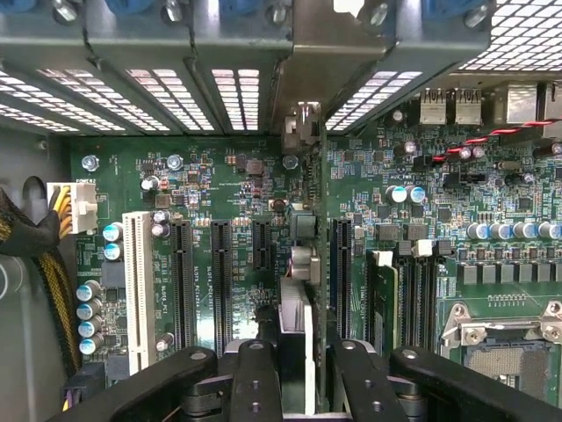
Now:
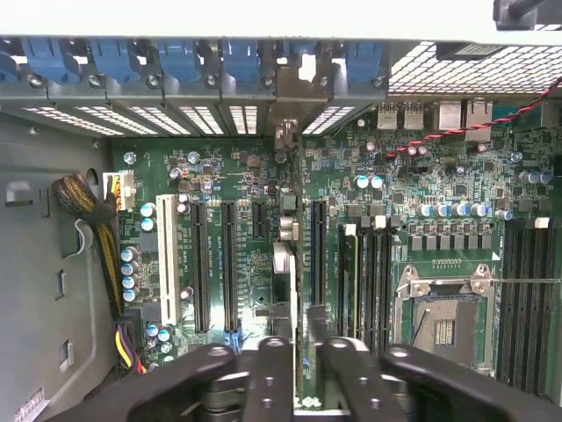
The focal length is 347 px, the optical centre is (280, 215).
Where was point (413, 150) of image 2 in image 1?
[466, 152]
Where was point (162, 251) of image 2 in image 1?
[131, 287]
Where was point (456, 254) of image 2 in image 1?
[519, 288]
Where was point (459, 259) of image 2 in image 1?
[523, 295]
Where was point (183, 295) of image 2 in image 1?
[159, 347]
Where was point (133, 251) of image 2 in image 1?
[95, 286]
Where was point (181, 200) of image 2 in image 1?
[157, 220]
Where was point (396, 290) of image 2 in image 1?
[441, 336]
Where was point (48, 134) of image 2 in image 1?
out of view
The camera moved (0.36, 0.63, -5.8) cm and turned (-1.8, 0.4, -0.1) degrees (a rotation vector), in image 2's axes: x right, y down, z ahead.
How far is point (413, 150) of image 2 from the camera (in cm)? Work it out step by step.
In image 1: (466, 152)
Lens distortion: small
Without the rotation = (466, 152) rotated by (1.8, -0.4, 0.1) degrees = (464, 141)
Parallax in x = 464 − 413 = 51 px
Pixels from centre = 464 − 280 = 184 px
Depth = (focal length × move right − pixels from centre × move ahead) ÷ parallax = (347 × 0.36 − 184 × (-5.8)) ÷ 51 = (124.92 − (-1067.2)) ÷ 51 = 1192.12 ÷ 51 = 23.4 cm
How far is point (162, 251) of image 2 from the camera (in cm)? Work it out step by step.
In image 1: (131, 287)
Lens distortion: small
Without the rotation = (131, 287) rotated by (1.8, -0.4, 0.1) degrees = (129, 276)
Parallax in x = 129 − 162 = -33 px
Pixels from centre = 129 − 280 = -151 px
Depth = (focal length × move right − pixels from centre × move ahead) ÷ parallax = (347 × 0.36 − (-151) × (-5.8)) ÷ (-33) = (124.92 − 875.8) ÷ (-33) = -750.88 ÷ (-33) = 22.8 cm
